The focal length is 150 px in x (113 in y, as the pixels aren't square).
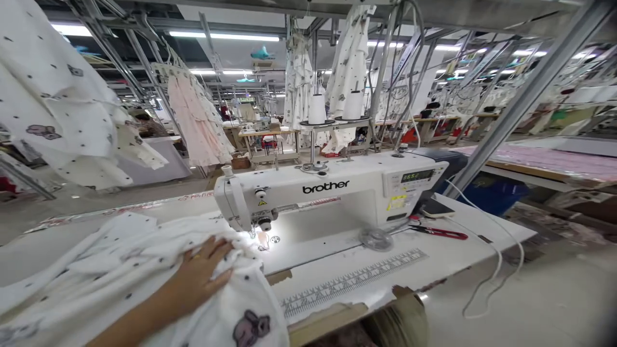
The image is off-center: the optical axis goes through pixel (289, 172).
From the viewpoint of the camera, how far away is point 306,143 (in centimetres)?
300.7

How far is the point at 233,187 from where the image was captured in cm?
19.8

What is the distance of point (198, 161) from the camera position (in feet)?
6.051

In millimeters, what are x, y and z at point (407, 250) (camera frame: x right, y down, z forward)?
(245, 216, 313)

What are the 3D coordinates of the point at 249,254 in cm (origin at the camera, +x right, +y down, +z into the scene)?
(-8.3, 22.2, 30.8)

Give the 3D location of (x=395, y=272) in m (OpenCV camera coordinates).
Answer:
(0.195, 0.242, 0.275)

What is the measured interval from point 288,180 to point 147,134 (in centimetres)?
525.8

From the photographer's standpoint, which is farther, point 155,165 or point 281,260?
point 155,165

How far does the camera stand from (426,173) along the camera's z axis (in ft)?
1.039

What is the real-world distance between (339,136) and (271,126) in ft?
4.630

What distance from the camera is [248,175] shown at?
27.6 cm

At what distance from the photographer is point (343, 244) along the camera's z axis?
332 mm

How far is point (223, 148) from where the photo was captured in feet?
6.265

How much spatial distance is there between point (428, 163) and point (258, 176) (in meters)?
0.346

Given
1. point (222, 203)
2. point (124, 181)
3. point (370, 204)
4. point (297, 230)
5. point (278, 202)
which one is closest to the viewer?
point (222, 203)

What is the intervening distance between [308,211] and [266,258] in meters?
0.190

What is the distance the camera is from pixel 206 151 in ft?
5.879

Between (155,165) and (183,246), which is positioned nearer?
(183,246)

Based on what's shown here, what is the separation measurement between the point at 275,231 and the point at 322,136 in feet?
8.781

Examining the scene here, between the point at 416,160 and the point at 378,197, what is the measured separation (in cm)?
12.8

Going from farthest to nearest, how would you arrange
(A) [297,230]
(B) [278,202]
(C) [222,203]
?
(A) [297,230] → (B) [278,202] → (C) [222,203]

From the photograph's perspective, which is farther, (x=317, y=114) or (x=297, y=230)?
(x=317, y=114)

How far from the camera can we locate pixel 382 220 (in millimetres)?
380
